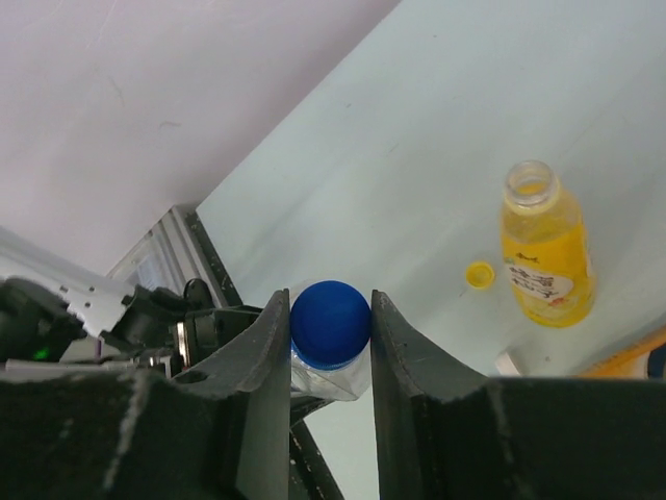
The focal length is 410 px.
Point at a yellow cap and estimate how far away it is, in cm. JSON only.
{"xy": [480, 275], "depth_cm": 44.1}
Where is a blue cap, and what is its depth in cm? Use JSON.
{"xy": [329, 318], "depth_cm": 13.4}
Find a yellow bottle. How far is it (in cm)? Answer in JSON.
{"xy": [544, 234], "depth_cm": 25.5}
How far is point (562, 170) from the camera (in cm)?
44.6
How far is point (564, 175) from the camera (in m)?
0.442
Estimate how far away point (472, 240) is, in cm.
46.5
